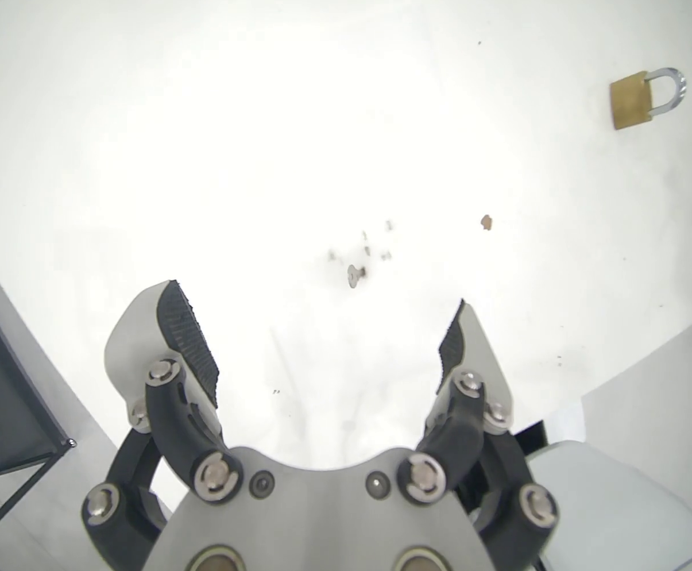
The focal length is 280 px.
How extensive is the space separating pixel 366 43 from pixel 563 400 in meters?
0.42

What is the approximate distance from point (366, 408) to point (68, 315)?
292 mm

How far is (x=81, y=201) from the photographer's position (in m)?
0.20

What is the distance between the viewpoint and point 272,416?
264 mm

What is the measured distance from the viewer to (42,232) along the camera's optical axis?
200mm

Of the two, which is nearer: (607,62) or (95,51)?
(95,51)

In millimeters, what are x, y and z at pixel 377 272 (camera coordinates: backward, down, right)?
(-253, -12, 28)

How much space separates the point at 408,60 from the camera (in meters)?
0.23

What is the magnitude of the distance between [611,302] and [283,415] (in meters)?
0.38

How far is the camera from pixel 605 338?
0.31 metres

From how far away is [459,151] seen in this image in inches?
9.68

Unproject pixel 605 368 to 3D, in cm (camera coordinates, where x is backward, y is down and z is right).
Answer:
(-32.1, 9.7, 30.6)

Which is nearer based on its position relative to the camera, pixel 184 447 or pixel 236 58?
pixel 184 447

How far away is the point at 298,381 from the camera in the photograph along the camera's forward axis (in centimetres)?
26.1

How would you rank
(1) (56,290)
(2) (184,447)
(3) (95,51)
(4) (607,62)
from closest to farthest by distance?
1. (2) (184,447)
2. (3) (95,51)
3. (1) (56,290)
4. (4) (607,62)

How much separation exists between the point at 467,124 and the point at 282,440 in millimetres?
345

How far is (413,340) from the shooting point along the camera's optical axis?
27.2 cm
